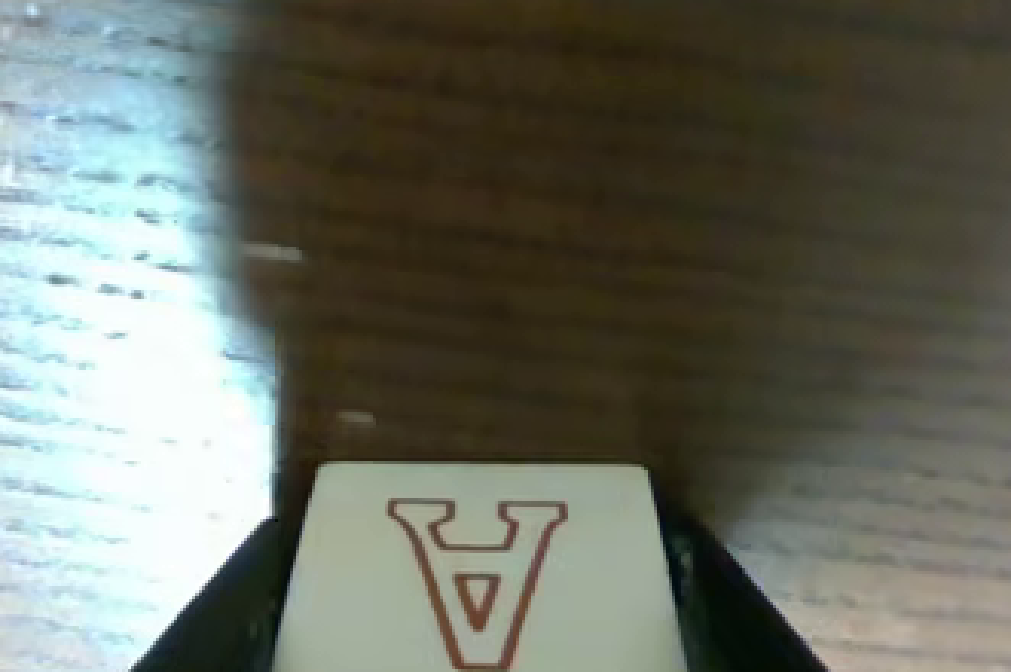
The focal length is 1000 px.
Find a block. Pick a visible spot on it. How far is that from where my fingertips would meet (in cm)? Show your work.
Where the fingertips would meet: pixel (459, 601), depth ≈ 9.5 cm
Block: pixel (481, 664), depth ≈ 7.4 cm
Ahead = object depth - fingertip depth = 7.4 - 9.5 = -2.1 cm
Right of the fingertips ≈ 0.2 cm
Down from the fingertips ≈ -0.3 cm
Straight-line distance = sqrt(ahead^2 + right^2 + down^2) = sqrt((-2.1)^2 + 0.2^2 + (-0.3)^2) = 2.1 cm
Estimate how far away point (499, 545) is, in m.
0.08
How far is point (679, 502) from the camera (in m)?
0.09
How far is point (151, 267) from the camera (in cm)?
8.5
